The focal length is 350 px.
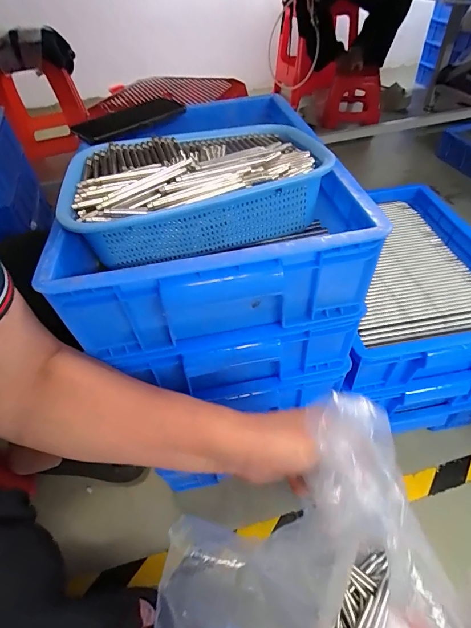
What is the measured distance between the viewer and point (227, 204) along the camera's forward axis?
0.33 m

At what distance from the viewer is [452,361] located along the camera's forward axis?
0.49 m

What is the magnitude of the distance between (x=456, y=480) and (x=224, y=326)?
56.8 centimetres

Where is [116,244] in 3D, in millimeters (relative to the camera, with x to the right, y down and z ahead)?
(-115, -67, 336)

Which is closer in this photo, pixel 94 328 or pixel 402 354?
pixel 94 328

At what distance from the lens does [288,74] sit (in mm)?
1689

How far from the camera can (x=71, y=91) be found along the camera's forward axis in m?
1.31

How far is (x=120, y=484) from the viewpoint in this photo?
2.184 ft

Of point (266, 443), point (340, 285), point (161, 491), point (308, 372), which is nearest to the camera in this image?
point (266, 443)

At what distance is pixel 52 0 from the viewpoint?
4.520ft

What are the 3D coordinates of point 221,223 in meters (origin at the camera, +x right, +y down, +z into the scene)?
(-0.014, -0.090, 0.344)

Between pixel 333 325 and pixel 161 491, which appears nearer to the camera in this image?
pixel 333 325

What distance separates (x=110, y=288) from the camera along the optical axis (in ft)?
0.94

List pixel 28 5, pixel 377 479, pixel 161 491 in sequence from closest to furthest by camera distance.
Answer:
pixel 377 479 → pixel 161 491 → pixel 28 5

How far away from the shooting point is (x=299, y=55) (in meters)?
1.55

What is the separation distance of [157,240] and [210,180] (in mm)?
77

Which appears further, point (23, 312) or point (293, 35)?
point (293, 35)

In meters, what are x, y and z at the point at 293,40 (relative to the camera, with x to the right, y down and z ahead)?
(0.253, -1.181, 1.497)

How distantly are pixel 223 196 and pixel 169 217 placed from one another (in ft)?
0.18

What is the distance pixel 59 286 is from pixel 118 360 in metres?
0.11

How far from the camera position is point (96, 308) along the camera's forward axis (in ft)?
1.00

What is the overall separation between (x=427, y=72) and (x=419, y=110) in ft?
1.65

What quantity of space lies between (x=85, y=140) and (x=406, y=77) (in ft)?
8.20
